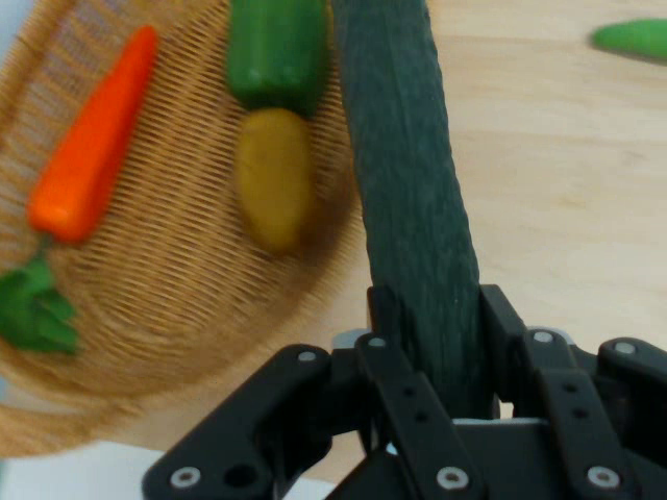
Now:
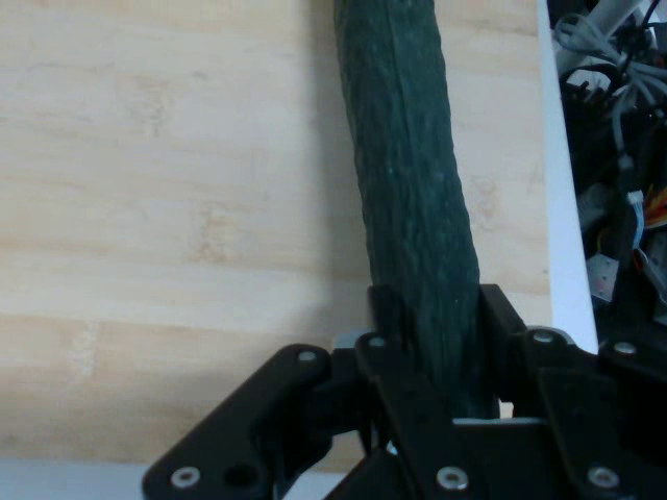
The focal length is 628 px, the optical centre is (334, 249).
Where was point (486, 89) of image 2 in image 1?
out of view
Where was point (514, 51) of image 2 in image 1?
out of view
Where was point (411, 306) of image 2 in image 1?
moved
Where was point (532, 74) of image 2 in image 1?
out of view
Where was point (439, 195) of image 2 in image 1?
moved
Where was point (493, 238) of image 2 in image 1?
out of view
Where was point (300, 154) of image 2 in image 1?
out of view
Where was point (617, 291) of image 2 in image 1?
out of view
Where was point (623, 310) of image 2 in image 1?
out of view
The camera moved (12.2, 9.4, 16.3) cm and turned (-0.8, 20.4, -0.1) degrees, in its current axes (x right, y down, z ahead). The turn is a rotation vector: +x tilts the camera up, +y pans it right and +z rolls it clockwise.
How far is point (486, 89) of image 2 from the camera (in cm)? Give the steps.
In image 1: out of view, so can't triangulate
Estimated depth ≈ 27.9 cm
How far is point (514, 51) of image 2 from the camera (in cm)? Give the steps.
In image 1: out of view, so can't triangulate
Estimated depth ≈ 29.0 cm
